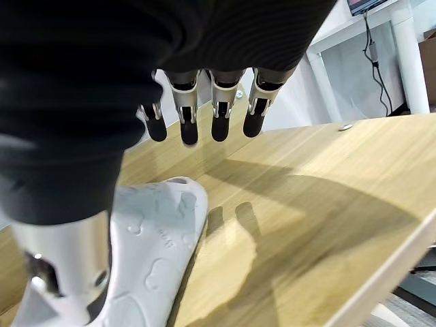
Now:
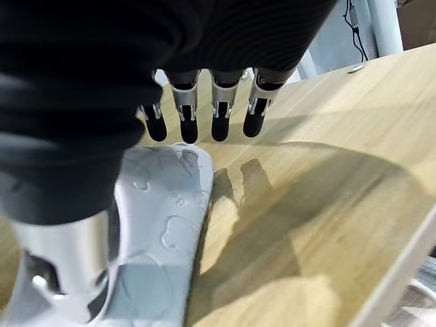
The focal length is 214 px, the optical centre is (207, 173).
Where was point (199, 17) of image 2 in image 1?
on the gripper
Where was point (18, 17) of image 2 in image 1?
on the gripper
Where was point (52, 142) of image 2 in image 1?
on the gripper
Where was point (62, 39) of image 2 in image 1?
on the gripper
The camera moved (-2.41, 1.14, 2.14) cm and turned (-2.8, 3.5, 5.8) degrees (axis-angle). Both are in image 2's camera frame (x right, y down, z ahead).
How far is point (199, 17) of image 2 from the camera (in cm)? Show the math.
Same point in image 1: it moves with the camera, so can't triangulate
Depth ≈ 5.3 cm
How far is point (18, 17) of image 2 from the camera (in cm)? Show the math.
Same point in image 1: it moves with the camera, so can't triangulate
Depth ≈ 3.7 cm
